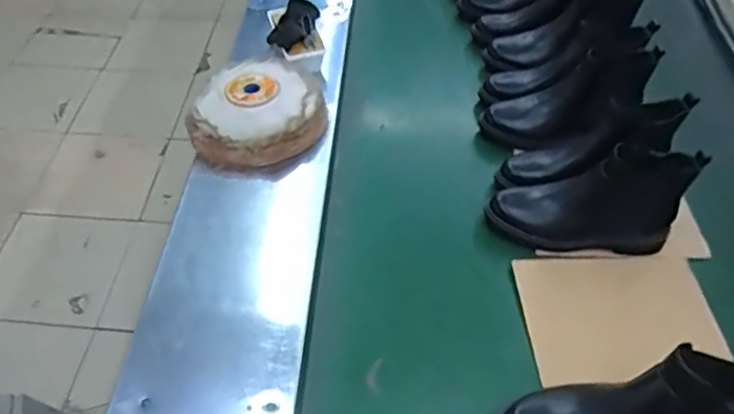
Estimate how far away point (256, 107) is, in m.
1.014
